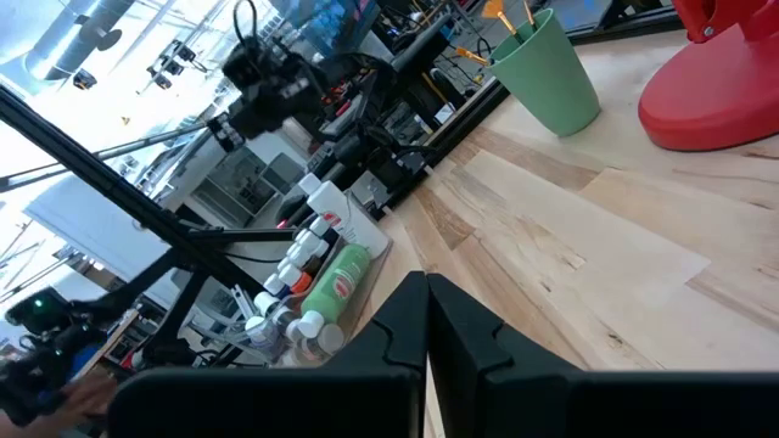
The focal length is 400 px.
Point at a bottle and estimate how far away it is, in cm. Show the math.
Location: (329, 201)
Edges: (331, 227), (353, 202)
Apparent span = sqrt((353 - 331)**2 + (227 - 202)**2) = 33 px
True span ~ 5.0 cm
Depth = focal length * true span / apparent span = 400 * 5.0 / 33 = 60.6 cm
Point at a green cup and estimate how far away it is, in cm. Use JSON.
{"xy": [537, 67], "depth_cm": 40.7}
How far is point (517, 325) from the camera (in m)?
0.318
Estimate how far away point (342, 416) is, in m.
0.036
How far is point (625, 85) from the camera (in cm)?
45.0
